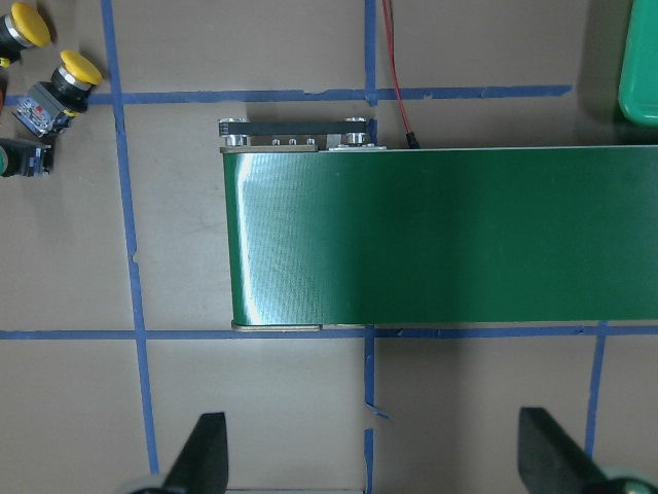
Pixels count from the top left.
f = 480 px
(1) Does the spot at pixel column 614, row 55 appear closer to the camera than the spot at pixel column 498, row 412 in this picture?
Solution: Yep.
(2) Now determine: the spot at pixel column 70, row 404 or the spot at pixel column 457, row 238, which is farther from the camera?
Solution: The spot at pixel column 70, row 404.
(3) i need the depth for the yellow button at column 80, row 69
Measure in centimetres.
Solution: 41.5 cm.
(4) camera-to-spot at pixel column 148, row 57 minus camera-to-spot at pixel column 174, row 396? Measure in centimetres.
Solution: -7.5 cm.
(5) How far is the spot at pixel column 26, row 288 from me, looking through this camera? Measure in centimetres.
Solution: 49.0 cm.
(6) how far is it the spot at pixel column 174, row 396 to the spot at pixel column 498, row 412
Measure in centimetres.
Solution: 34.8 cm.
